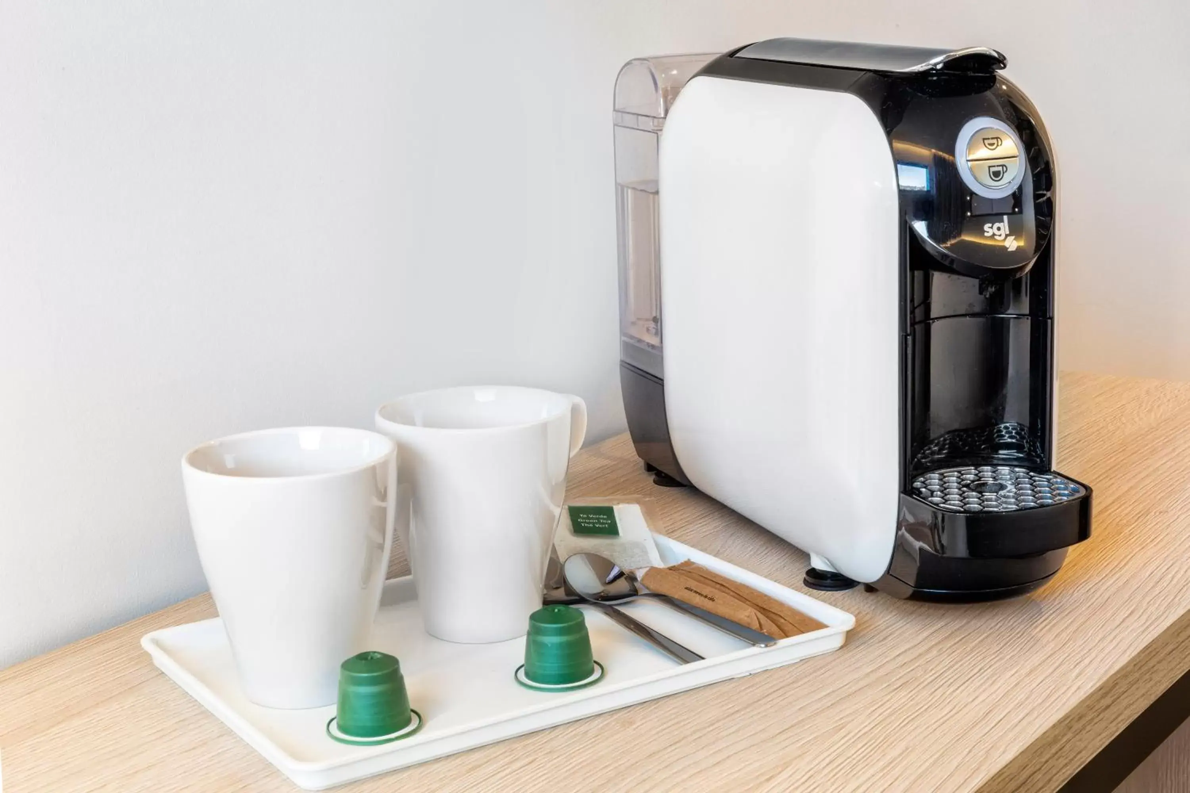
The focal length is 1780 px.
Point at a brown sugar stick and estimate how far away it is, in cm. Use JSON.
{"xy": [730, 599], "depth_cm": 81.7}
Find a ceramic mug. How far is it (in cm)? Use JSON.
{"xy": [294, 550], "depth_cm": 71.3}
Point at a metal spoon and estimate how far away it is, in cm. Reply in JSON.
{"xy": [630, 589], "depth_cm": 85.1}
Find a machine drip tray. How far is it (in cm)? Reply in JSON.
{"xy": [994, 489], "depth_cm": 83.2}
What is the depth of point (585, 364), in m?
1.093
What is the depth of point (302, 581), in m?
0.720
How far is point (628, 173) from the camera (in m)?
1.053
